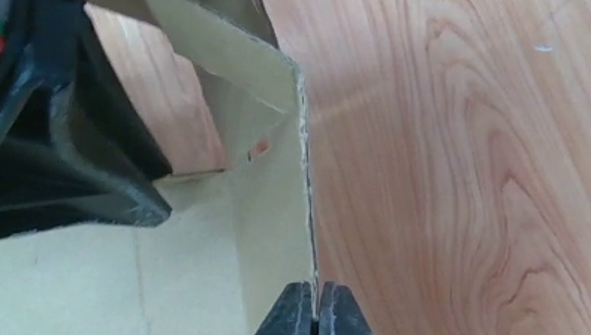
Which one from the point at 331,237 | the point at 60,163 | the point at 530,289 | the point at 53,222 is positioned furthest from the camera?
the point at 331,237

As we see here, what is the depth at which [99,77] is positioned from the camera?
0.199m

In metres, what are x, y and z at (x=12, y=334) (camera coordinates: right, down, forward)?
(-0.125, 0.074, 0.281)

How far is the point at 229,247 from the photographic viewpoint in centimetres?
27.2

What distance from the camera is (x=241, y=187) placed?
269 mm

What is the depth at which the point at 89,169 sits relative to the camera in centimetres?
18.7

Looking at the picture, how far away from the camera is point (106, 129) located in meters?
0.215

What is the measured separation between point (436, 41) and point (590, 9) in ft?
0.213

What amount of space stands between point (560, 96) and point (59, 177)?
200 mm

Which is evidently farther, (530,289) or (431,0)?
(431,0)

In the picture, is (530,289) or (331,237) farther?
(331,237)

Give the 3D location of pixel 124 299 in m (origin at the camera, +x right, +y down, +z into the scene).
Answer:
(-0.074, 0.058, 0.276)

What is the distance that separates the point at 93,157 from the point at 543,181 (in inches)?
7.12

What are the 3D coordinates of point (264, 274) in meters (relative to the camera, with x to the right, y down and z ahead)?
(-0.013, 0.044, 0.261)

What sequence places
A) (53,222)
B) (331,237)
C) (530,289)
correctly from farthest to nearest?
(331,237), (530,289), (53,222)

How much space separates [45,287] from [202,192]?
0.270 feet

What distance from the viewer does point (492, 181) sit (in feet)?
0.889

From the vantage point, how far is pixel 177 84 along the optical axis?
1.016ft

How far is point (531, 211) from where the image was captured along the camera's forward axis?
0.871 ft

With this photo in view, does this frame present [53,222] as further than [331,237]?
No

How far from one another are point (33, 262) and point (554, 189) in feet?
0.743

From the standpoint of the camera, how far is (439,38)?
28.5 centimetres

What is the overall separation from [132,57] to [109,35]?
1.7 cm
